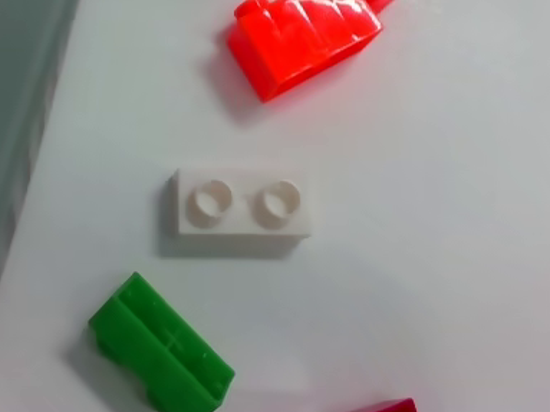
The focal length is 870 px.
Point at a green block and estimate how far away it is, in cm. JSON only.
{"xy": [160, 363], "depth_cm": 18.7}
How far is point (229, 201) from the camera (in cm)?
20.0
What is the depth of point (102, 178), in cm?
21.0
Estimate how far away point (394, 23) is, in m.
0.232
